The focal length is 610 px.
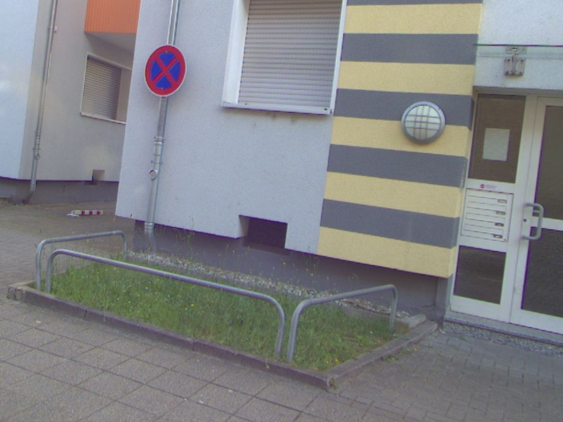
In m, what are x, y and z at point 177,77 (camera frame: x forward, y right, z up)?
(6.83, -1.19, 1.48)

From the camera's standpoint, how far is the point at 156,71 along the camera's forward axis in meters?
6.95

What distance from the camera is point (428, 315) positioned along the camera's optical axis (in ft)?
20.8

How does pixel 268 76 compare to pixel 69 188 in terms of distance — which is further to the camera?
pixel 69 188

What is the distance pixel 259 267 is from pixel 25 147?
656 cm

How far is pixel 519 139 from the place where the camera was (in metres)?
6.35

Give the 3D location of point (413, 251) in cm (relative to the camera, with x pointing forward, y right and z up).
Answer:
(624, 123, -37)

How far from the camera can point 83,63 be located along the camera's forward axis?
41.4 feet

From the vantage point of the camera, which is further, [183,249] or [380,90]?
[183,249]

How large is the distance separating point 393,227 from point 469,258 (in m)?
0.86

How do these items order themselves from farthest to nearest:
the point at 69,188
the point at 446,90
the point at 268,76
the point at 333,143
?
the point at 69,188 > the point at 268,76 > the point at 333,143 > the point at 446,90

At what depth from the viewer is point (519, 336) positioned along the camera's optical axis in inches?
238

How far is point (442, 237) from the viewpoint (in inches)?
241

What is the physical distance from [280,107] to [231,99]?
56cm

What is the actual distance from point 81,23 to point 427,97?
8.83 metres

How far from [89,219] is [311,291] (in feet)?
19.6

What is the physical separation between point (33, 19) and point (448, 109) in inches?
329

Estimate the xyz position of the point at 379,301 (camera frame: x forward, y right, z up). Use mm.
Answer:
(6403, 943, -854)

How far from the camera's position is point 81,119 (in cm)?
1287

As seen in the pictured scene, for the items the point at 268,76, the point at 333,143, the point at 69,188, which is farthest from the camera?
the point at 69,188

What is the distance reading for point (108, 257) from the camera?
746 cm

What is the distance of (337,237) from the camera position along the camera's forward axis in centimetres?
648

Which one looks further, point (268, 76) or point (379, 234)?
point (268, 76)
